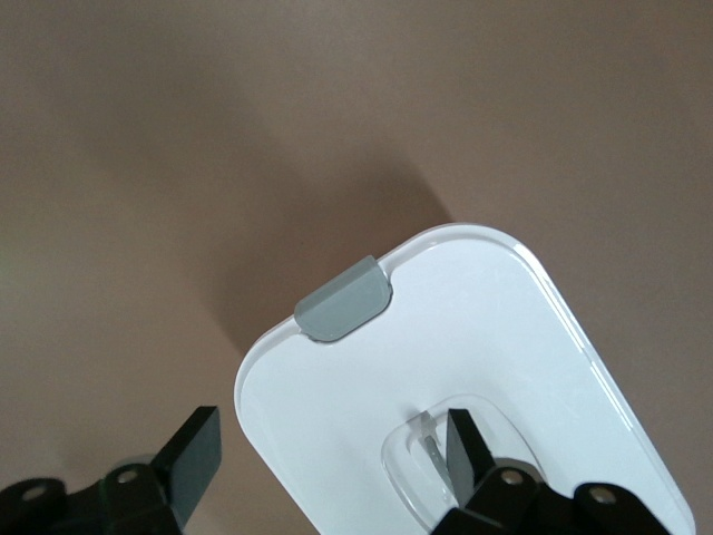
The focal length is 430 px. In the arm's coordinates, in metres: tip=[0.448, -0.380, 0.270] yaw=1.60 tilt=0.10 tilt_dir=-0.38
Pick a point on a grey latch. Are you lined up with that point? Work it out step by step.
Grey latch: pixel (358, 294)
Going straight down, the gripper lands at: (351, 335)
Offset right in the image ≈ 0.005 m
Offset up in the image ≈ 0.028 m
Image right, in the arm's axes = (cos(yaw), sin(yaw)) = (cos(1.60), sin(1.60)) = (-0.029, 1.000)
Image up, in the arm's axes = (-sin(yaw), cos(yaw)) = (-1.000, -0.029)
Move = offset right × image right + offset up × image up = 0.005 × (-0.029, 1.000) + 0.028 × (-1.000, -0.029) = (-0.028, 0.004) m
Goal = tip + move = (0.448, -0.380) + (-0.028, 0.004) = (0.420, -0.376) m
Distance to move = √((-0.028)² + 0.004²) = 0.028 m
Lined up (within 0.02 m)? 0.028 ≥ 0.02, so no
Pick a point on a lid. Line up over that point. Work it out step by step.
Lid: pixel (476, 333)
Going straight down, the gripper lands at: (351, 335)
Offset right in the image ≈ 0.081 m
Offset up in the image ≈ 0.000 m
Image right, in the arm's axes = (cos(yaw), sin(yaw)) = (cos(1.60), sin(1.60)) = (-0.029, 1.000)
Image up, in the arm's axes = (-sin(yaw), cos(yaw)) = (-1.000, -0.029)
Move = offset right × image right + offset up × image up = 0.081 × (-0.029, 1.000) + 0.000 × (-1.000, -0.029) = (-0.002, 0.081) m
Goal = tip + move = (0.448, -0.380) + (-0.002, 0.081) = (0.446, -0.299) m
Distance to move = √((-0.002)² + 0.081²) = 0.081 m
Lined up before moving (within 0.02 m)? 0.081 ≥ 0.02, so no
